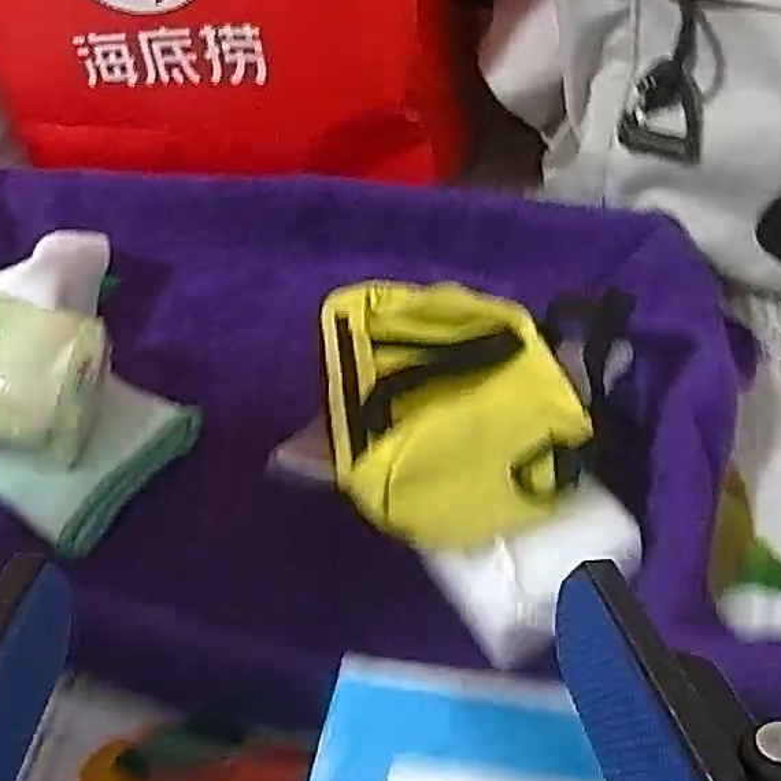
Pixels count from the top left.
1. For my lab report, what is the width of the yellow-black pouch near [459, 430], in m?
0.074 meters
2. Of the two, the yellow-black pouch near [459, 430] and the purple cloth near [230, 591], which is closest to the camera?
the yellow-black pouch
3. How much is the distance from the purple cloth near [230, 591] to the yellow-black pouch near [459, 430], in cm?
9.8 centimeters
